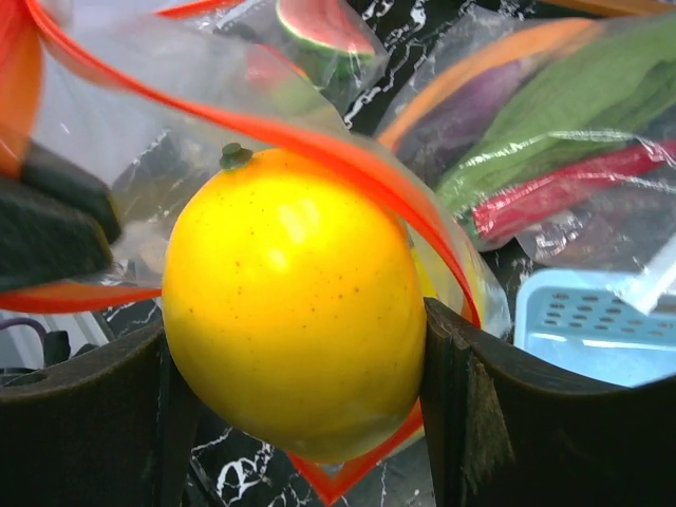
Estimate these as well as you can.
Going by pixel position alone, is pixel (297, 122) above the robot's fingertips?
Yes.

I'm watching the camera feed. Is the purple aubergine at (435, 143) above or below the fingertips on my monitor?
Above.

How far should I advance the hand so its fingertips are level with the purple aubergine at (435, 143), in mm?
181

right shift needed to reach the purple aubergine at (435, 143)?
Yes.

